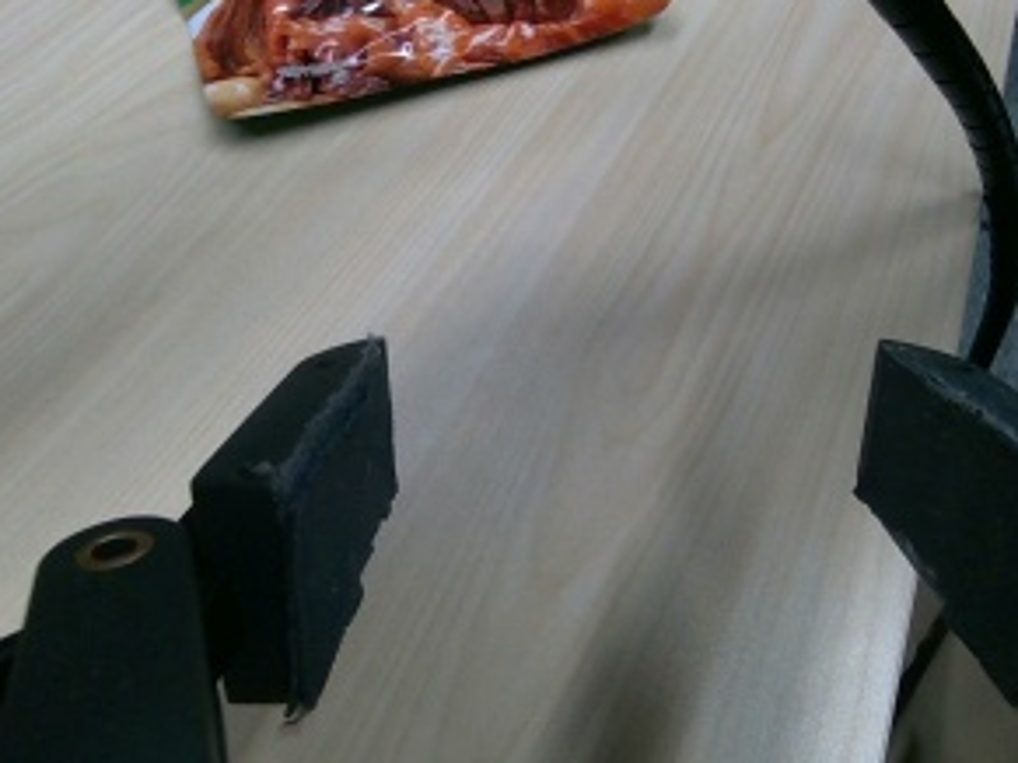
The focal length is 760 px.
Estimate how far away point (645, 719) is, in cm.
14.0
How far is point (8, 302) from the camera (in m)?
0.196
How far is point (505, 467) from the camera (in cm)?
17.1
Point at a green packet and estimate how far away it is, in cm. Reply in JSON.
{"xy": [337, 12], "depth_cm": 25.8}
